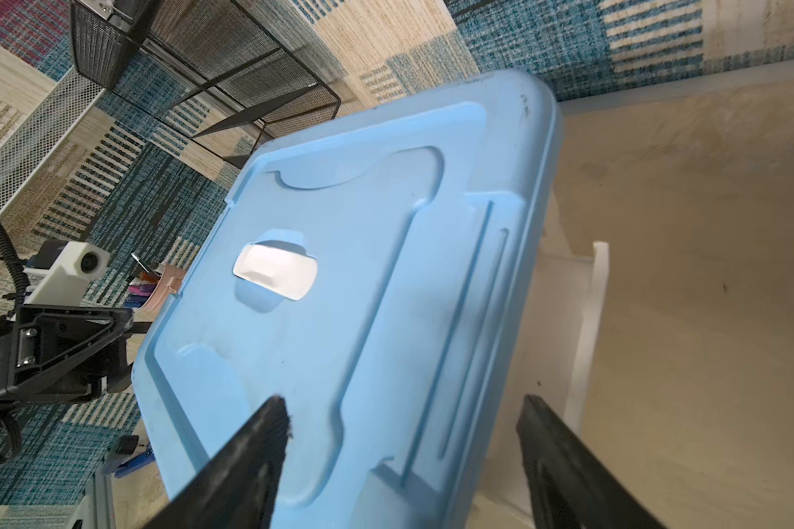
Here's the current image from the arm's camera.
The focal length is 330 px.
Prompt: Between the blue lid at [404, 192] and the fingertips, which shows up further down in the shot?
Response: The fingertips.

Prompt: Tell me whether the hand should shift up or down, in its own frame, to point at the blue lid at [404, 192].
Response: Up.

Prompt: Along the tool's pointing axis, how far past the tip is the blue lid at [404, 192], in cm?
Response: Around 9.5 centimeters.

